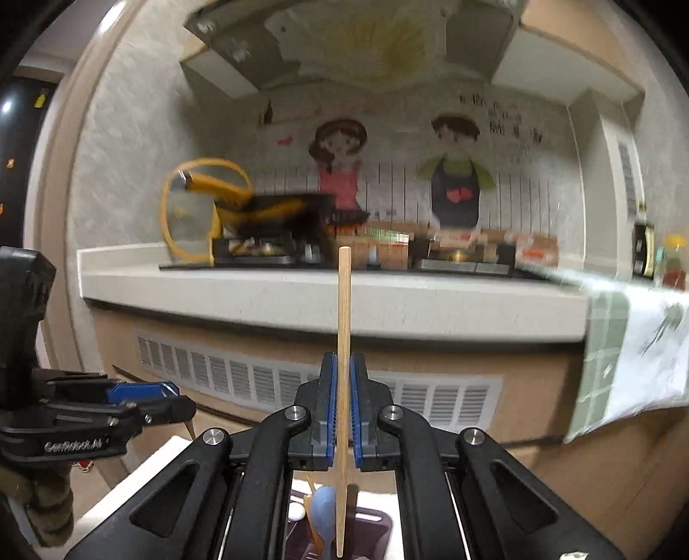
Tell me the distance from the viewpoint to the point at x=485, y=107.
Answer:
650 millimetres
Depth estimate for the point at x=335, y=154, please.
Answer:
792 millimetres
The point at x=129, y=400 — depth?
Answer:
114 millimetres
